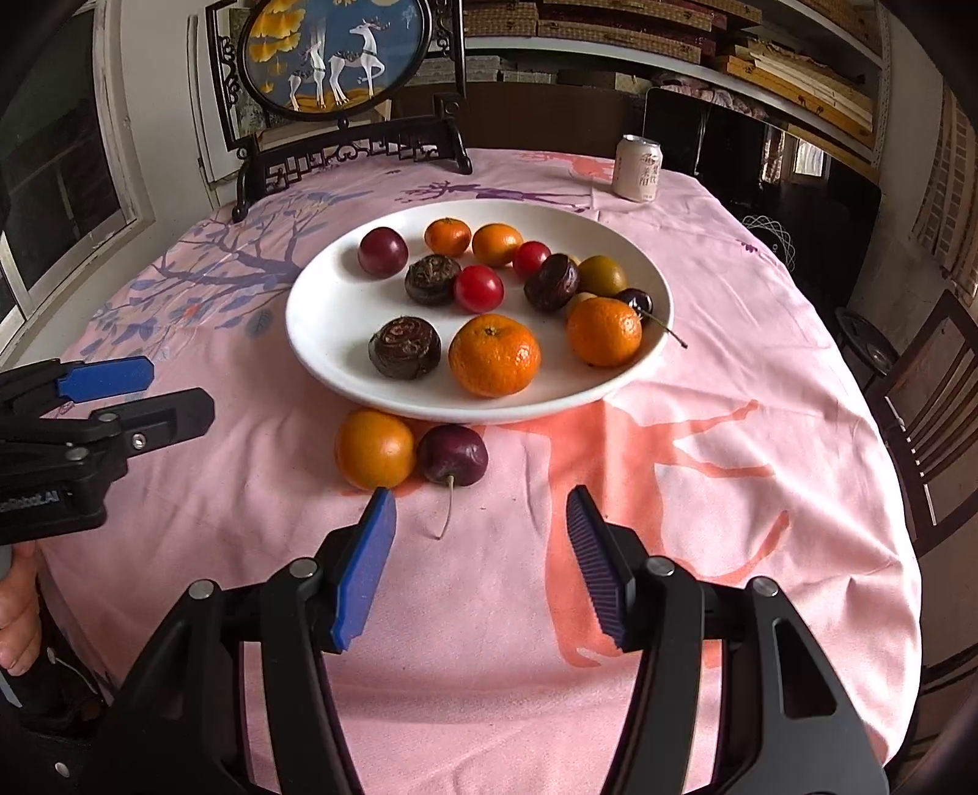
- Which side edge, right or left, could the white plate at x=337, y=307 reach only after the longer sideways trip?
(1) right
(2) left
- 1
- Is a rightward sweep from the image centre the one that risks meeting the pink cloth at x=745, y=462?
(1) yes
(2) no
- 1
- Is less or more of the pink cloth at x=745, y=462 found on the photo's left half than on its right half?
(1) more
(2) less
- 2
